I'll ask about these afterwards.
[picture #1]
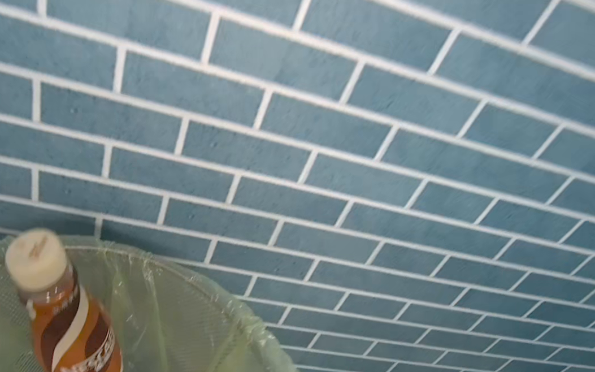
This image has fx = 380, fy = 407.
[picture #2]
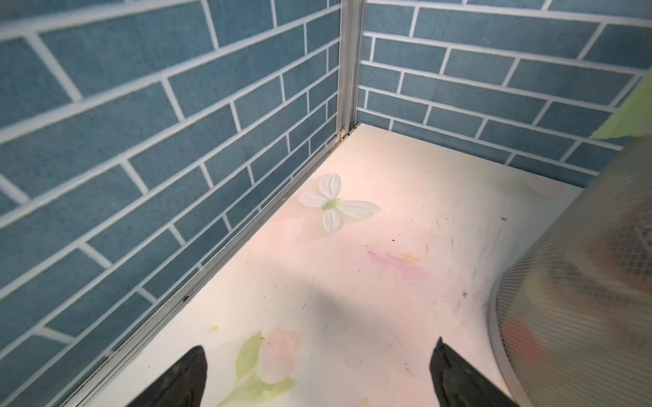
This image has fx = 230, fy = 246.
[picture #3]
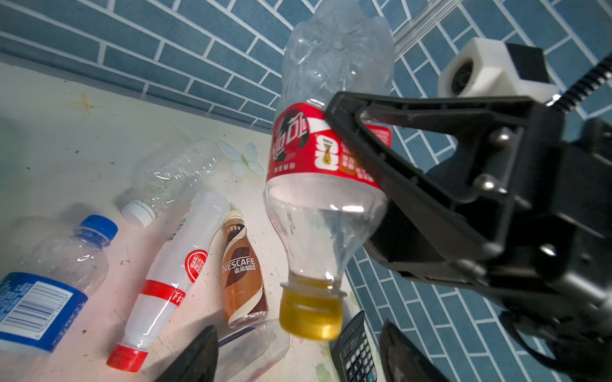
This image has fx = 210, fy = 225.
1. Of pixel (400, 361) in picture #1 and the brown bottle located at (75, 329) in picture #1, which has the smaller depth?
the brown bottle located at (75, 329) in picture #1
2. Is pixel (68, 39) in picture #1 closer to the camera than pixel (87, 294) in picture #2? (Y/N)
N
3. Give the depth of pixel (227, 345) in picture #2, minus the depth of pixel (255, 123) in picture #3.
-36.4 cm
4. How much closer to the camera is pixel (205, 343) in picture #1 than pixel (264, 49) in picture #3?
10.1 cm
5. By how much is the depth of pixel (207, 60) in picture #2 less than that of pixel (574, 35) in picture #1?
15.6 cm
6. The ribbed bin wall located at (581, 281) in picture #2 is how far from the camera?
about 15.5 cm
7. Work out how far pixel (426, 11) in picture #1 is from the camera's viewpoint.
about 33.6 cm
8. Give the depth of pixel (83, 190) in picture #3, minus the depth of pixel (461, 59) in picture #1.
-10.8 cm
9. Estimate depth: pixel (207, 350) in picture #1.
about 30.3 cm
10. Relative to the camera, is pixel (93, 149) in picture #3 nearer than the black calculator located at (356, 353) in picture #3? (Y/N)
Y
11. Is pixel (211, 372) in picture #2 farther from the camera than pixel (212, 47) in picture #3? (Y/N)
N
